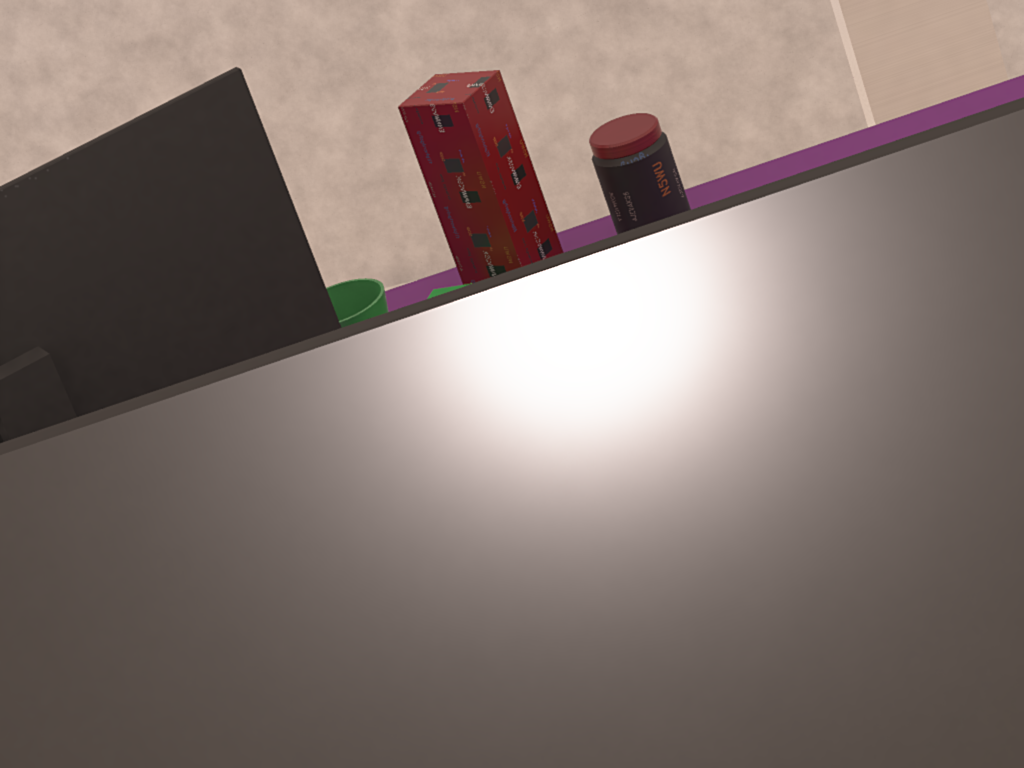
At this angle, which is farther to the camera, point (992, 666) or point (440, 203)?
point (440, 203)

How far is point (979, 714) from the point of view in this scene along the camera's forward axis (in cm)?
240.1

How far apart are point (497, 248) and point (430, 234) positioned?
2.434 meters

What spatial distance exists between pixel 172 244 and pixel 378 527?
360 millimetres

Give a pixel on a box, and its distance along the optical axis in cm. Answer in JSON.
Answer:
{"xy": [479, 174], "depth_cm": 291.8}

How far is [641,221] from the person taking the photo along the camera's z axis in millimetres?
2959

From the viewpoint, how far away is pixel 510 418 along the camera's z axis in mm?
2265

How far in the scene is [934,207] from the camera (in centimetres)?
222.6

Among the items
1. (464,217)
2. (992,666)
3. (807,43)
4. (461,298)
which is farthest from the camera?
(807,43)

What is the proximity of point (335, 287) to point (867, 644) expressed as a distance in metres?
0.772

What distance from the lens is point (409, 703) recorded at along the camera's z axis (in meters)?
2.354

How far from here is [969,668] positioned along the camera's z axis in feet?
7.819

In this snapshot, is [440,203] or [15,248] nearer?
[15,248]

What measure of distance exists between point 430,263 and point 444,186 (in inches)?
96.91

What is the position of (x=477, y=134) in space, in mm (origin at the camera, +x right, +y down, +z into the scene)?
(-31, -225, 2899)

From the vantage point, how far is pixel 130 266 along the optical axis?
98.98 inches

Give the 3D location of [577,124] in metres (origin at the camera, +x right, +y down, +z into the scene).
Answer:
(0.107, -0.424, 5.255)

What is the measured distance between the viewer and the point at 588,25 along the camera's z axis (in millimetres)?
5170
